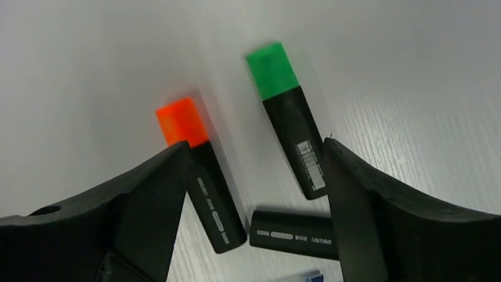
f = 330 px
How far should the end effector advance along its axis to be level with the orange highlighter at (179, 120) (centimetres)? Roughly is fine. Leave out the unit.
5
The orange highlighter at (179, 120) left of the gripper?
yep
